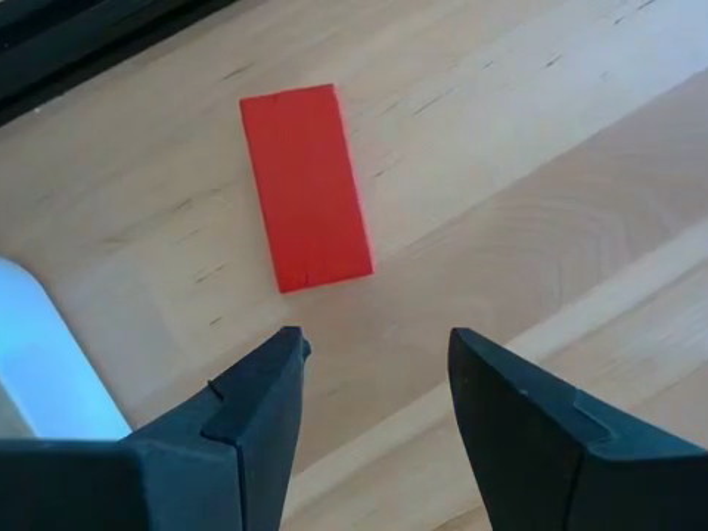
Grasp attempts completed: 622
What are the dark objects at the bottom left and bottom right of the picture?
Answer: They are the two fingers of a gripper.
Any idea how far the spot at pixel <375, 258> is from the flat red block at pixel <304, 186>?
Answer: Somewhere around 0.035 meters.
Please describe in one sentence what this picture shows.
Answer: A red rectangular block lies on a light wooden surface in front of two dark gripper fingers, with part of a pale blue and white object visible at the left edge and a black object in the upper left corner.
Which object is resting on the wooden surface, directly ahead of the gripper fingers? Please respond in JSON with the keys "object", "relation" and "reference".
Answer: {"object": "red rectangular block", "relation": "on", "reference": "wooden surface"}
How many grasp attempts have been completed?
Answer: A total of 622 grasp attempts have been completed.
